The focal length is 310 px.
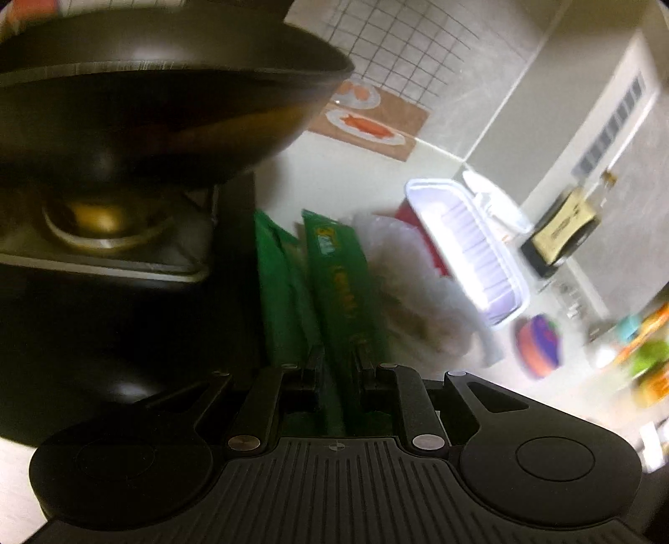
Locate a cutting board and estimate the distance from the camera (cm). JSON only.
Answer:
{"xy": [376, 121], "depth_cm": 52.8}

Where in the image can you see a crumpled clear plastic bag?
[410, 293]

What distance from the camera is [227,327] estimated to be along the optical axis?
0.203 meters

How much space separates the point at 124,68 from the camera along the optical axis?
0.211 ft

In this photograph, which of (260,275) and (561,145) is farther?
(561,145)

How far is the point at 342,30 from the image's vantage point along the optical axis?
38.1 centimetres

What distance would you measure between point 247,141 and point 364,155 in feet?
1.427

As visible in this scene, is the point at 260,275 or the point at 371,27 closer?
the point at 260,275

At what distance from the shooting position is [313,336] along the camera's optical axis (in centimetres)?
21.8

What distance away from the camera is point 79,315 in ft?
0.499

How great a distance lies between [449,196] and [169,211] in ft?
1.012

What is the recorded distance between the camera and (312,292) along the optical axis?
242 millimetres

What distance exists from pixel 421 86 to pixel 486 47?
0.168 m

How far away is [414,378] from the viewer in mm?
94

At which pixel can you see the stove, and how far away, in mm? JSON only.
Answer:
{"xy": [105, 318], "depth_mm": 162}

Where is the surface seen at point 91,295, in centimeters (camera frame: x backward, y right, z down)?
(-16.5, -16.6, 1.1)

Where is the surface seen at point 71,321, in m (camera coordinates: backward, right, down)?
(-0.147, -0.170, 0.028)

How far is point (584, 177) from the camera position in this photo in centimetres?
45.4

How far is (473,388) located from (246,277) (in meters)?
0.193

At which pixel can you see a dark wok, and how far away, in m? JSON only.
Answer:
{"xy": [159, 96], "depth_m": 0.083}

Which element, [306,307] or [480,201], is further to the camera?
[480,201]
